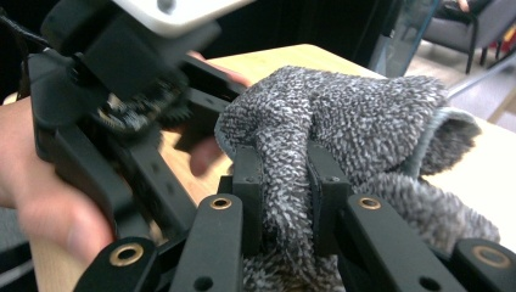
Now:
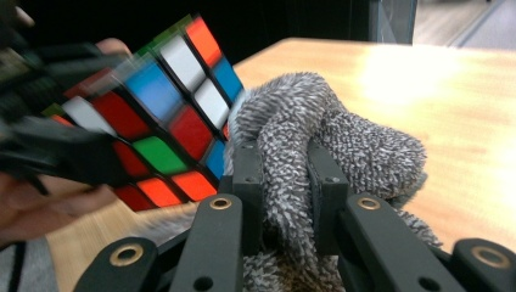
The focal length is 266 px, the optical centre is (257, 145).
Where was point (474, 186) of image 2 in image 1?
hidden
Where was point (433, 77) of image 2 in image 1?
hidden
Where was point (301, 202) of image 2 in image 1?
moved
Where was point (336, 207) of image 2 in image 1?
on the gripper
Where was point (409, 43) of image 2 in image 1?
hidden
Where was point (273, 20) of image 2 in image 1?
[287, 16]
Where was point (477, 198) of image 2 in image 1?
hidden
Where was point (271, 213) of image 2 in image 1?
moved
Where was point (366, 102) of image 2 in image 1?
hidden
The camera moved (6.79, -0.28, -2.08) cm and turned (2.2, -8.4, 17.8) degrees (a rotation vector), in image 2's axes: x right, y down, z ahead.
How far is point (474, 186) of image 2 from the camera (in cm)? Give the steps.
In image 1: hidden, so can't triangulate
Estimated depth ~ 22.1 cm
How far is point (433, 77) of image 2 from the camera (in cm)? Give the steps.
In image 1: hidden, so can't triangulate
Estimated depth ~ 37.2 cm
